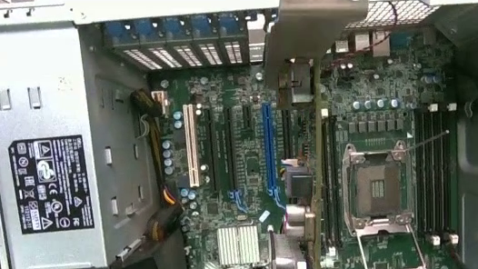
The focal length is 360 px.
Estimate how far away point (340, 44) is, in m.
0.364
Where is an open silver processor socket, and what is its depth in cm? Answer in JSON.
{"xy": [378, 191], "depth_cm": 39.4}
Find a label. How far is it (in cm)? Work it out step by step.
Position in the image: (53, 183)
Edges: (44, 138), (58, 230)
Span in the image = √((58 - 44)² + (230 - 138)²) = 93 px
Actual span ≈ 6.3 cm
Depth = focal length × actual span / span in the image = 360 × 6.3 / 93 = 24.4 cm
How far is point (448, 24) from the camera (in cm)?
31.4
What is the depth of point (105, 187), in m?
0.258
